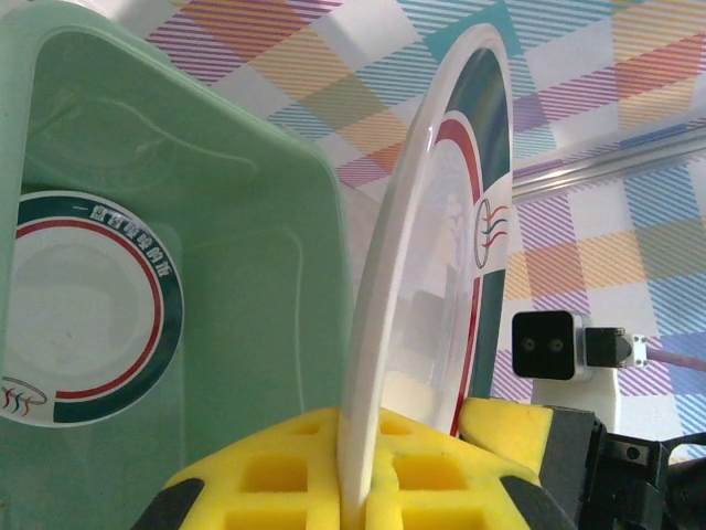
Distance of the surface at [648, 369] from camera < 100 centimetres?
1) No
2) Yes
2
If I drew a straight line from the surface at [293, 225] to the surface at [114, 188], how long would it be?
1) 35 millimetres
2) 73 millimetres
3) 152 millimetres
3
